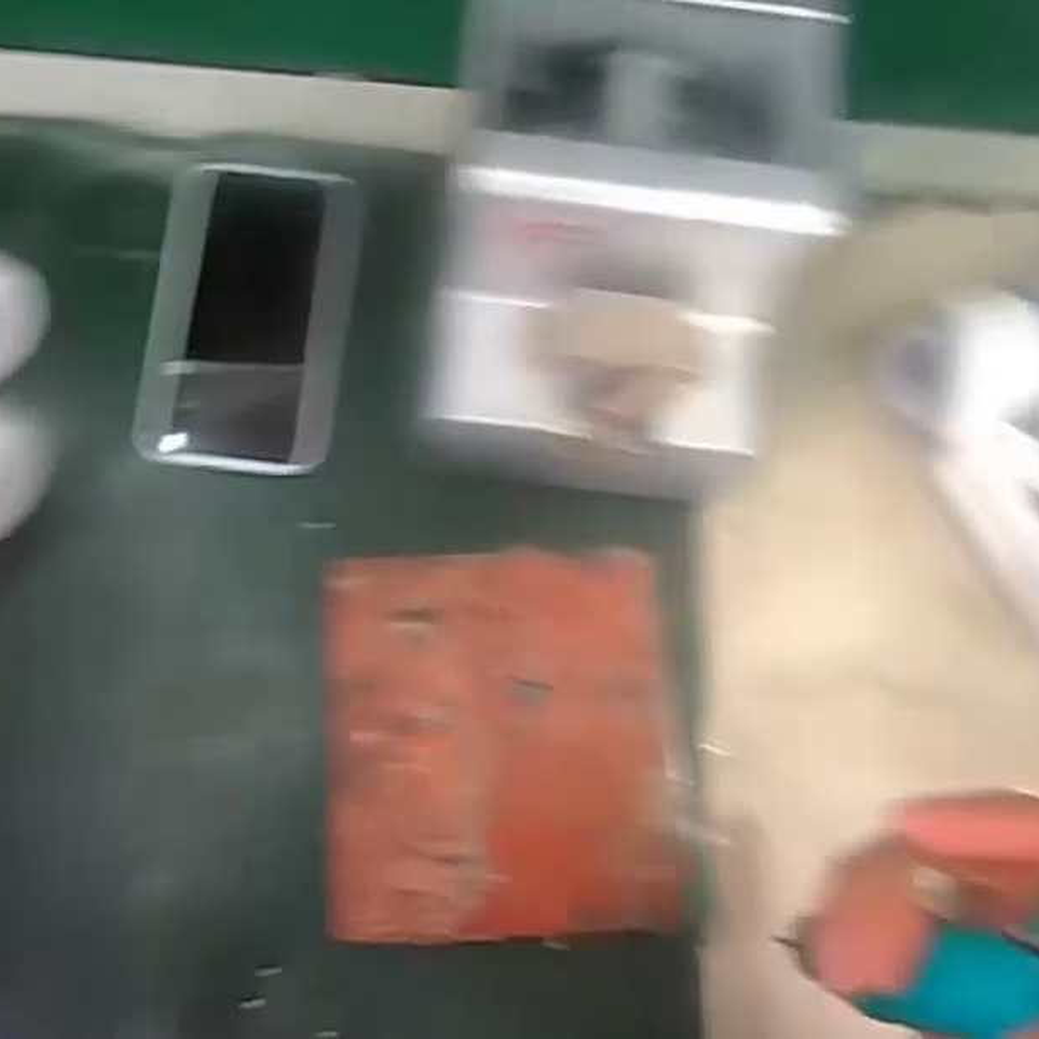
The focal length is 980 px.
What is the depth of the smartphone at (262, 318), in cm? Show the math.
Edge pixels: (272, 168), (225, 471)
Physical span across the line of sight: about 14.1 cm
Apparent span = sqrt((272 - 225)^2 + (471 - 168)^2) = 307 px
Distance = focal length * physical span / apparent span = 980 * 14.1 / 307 = 45.0 cm
